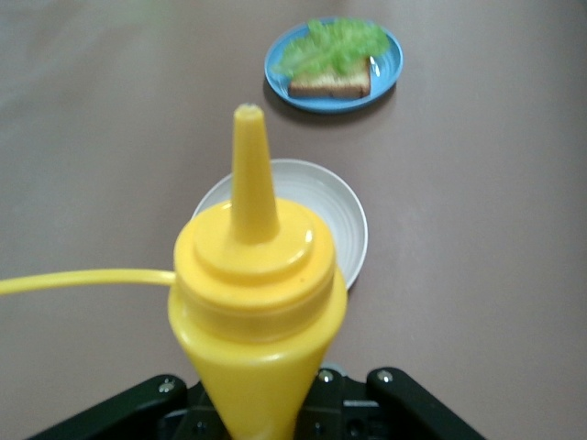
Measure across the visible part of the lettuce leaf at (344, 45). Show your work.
Actual span ≈ 14.9 cm
Opposite edges: (285, 50), (388, 42)
Span in pixels = √((388 - 285)² + (50 - 42)²) = 103 px
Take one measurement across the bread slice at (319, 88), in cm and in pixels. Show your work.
Actual span ≈ 11.2 cm
Opposite edges: (292, 96), (370, 76)
Span in pixels = √((370 - 292)² + (96 - 76)²) = 81 px
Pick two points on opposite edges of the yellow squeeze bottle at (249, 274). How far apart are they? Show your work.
Actual span ≈ 4.1 cm
Opposite edges: (176, 243), (343, 314)
Span in pixels = √((343 - 176)² + (314 - 243)²) = 181 px
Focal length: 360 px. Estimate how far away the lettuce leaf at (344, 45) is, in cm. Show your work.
Depth = focal length × actual span / span in pixels = 360 × 14.9 / 103 = 52.1 cm
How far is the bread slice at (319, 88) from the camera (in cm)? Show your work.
Depth = focal length × actual span / span in pixels = 360 × 11.2 / 81 = 49.8 cm
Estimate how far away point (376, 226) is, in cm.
40.2
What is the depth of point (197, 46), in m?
0.608
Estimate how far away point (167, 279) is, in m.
0.209
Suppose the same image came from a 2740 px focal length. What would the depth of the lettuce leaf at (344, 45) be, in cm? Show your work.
Depth = focal length × actual span / span in pixels = 2740 × 14.9 / 103 = 396.4 cm
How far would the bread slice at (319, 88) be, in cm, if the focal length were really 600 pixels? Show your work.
Depth = focal length × actual span / span in pixels = 600 × 11.2 / 81 = 83.0 cm
